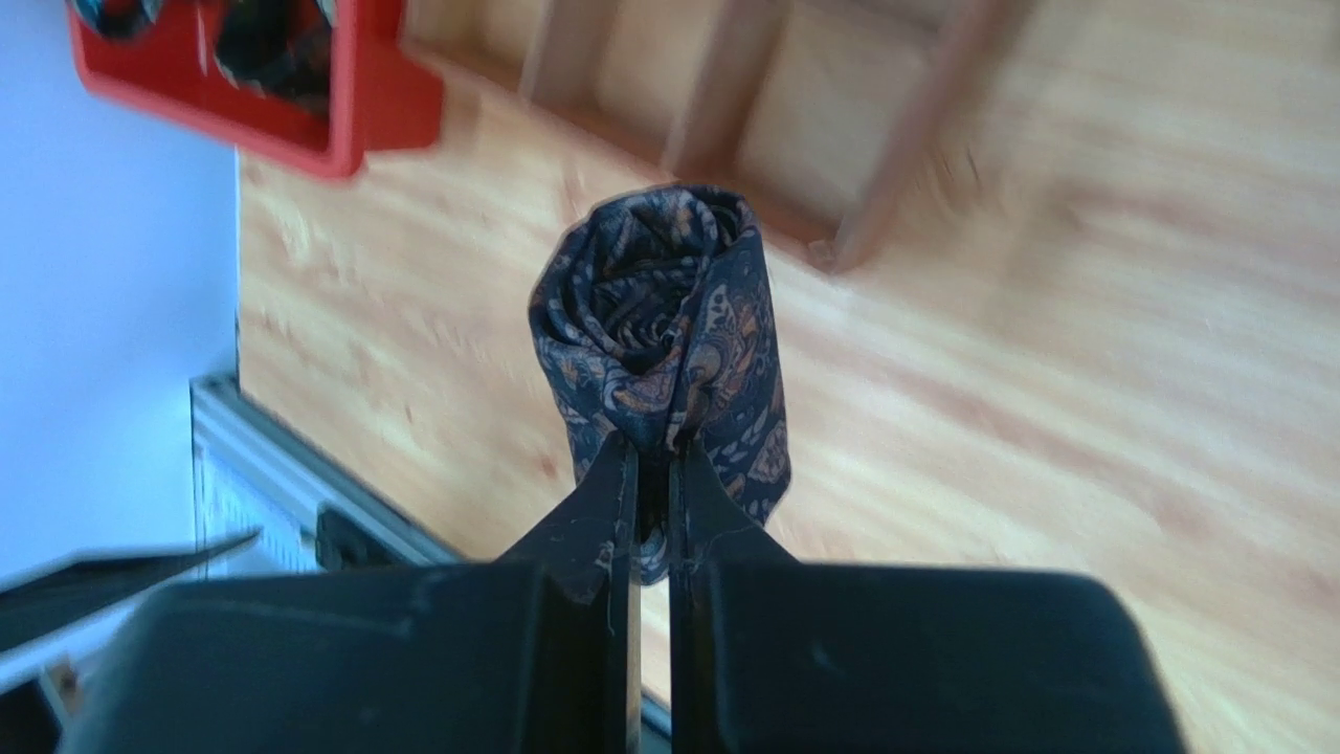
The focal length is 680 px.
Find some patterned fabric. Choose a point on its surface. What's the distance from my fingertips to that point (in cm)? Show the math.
Where the fingertips would meet: at (658, 452), depth: about 14.9 cm
Patterned fabric: at (653, 333), depth: about 13.1 cm
Ahead = object depth - fingertip depth = 13.1 - 14.9 = -1.8 cm
Right of the fingertips: about -0.1 cm
Down from the fingertips: about -2.5 cm
Total distance = sqrt(ahead^2 + right^2 + down^2) = sqrt((-1.8)^2 + (-0.1)^2 + (-2.5)^2) = 3.1 cm
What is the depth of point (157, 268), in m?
0.578
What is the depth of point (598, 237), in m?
0.139
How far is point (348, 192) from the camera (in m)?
0.475
